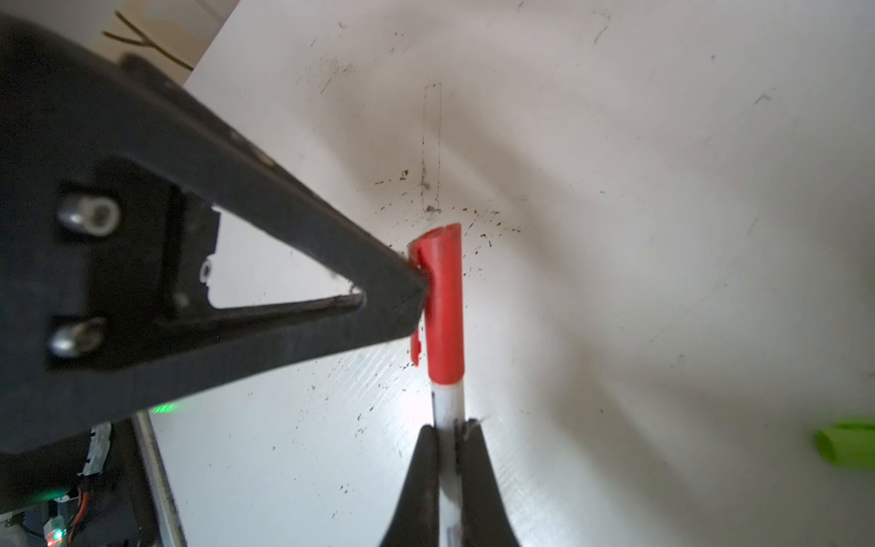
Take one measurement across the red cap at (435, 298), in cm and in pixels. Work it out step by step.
Real size ≈ 3.8 cm
Endpoints: (434, 230), (437, 383)
Size in the image = √((437 − 434)² + (383 − 230)²) = 153 px
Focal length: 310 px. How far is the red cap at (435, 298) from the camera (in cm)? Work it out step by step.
Distance from the camera = focal length × real size ÷ size in the image = 310 × 3.8 ÷ 153 = 7.7 cm
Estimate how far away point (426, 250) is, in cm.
7.4
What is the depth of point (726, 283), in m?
0.124
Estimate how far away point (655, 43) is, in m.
0.153
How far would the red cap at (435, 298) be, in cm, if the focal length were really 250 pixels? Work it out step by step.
Distance from the camera = focal length × real size ÷ size in the image = 250 × 3.8 ÷ 153 = 6.2 cm
